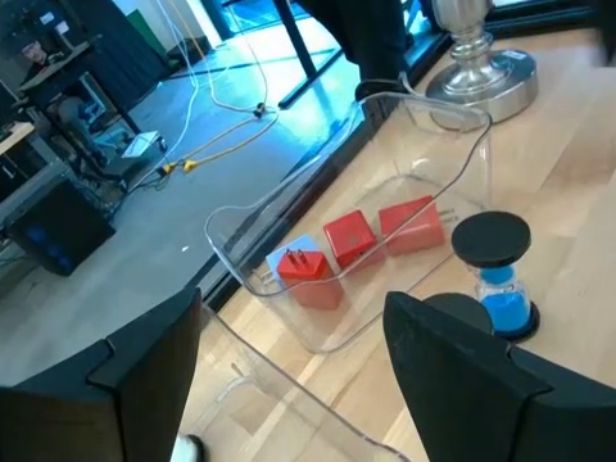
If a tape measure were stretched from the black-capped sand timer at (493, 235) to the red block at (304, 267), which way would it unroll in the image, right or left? left
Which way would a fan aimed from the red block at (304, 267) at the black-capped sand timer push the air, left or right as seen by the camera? right
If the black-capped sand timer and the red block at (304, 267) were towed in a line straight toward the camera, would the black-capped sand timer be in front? yes
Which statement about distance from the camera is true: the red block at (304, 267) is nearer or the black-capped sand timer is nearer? the black-capped sand timer is nearer
